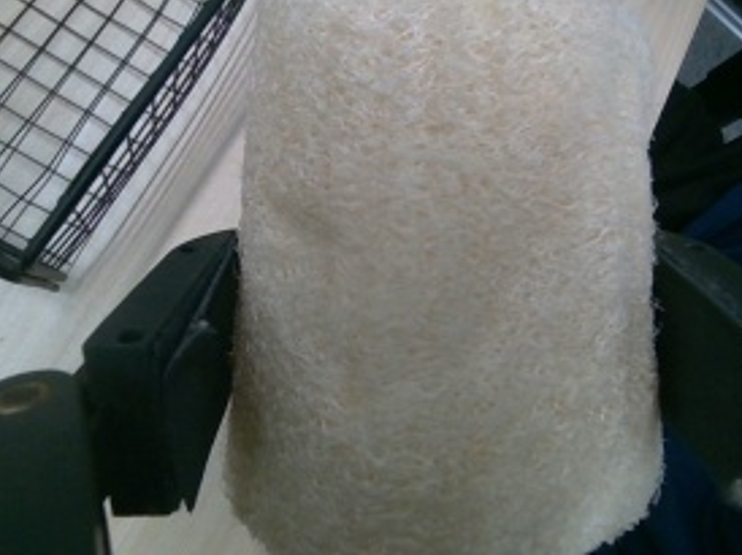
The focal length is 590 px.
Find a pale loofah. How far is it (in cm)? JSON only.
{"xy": [445, 407], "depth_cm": 7.3}
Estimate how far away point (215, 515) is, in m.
0.221
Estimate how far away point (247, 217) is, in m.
0.083
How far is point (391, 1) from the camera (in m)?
0.074
